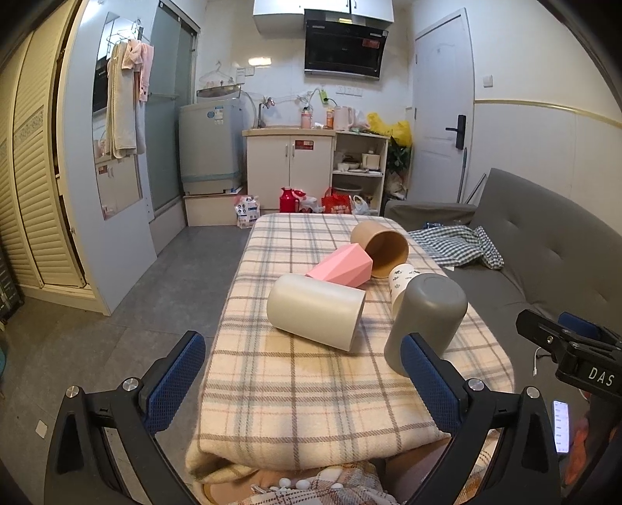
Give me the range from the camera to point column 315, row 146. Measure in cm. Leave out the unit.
176.3

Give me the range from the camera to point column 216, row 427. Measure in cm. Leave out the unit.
17.4

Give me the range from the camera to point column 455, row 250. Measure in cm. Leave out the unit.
87.4

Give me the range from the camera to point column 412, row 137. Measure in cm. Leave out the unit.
187.7

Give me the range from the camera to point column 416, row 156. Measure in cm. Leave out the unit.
185.7

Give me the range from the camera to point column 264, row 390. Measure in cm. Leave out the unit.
21.4

